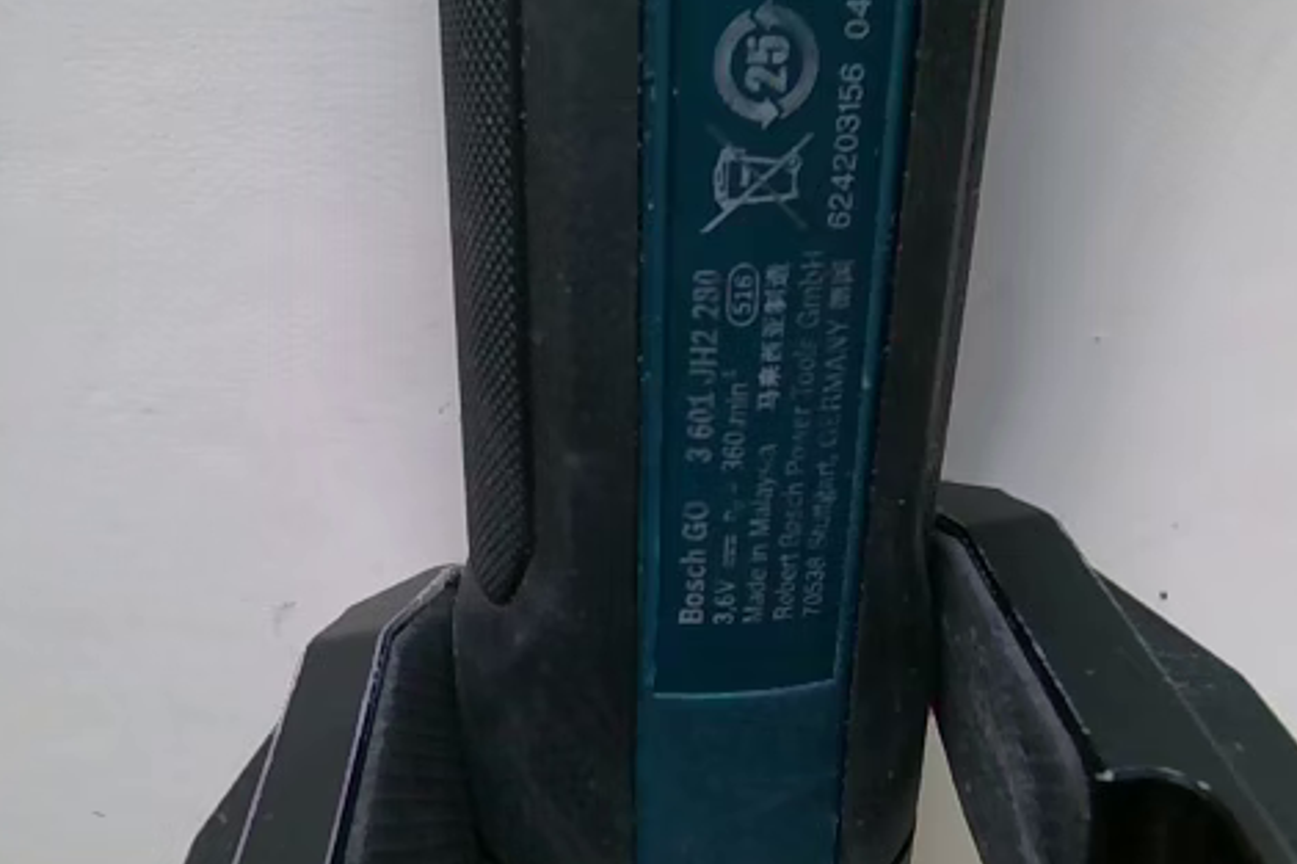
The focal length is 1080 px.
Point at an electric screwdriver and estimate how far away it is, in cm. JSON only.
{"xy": [718, 84], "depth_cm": 5.9}
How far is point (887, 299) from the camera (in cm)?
6.5
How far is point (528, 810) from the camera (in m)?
0.081
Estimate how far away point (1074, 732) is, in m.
0.062
